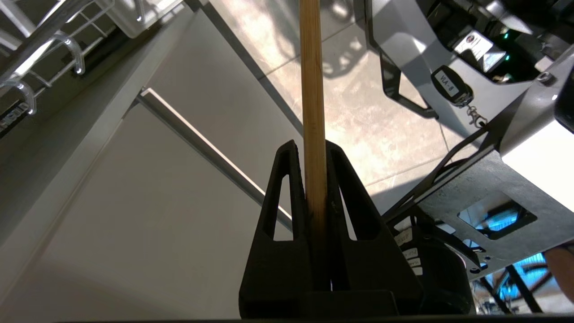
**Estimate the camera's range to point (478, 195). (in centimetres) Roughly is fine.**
Depth: 31 centimetres.

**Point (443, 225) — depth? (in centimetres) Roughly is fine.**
Roughly 35 centimetres.

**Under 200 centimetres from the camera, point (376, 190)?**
Yes.

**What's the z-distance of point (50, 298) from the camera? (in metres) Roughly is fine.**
It's about 0.21 metres away.

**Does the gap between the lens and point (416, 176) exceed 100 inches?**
No.

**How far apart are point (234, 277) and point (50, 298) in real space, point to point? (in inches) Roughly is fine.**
My estimate is 8 inches.

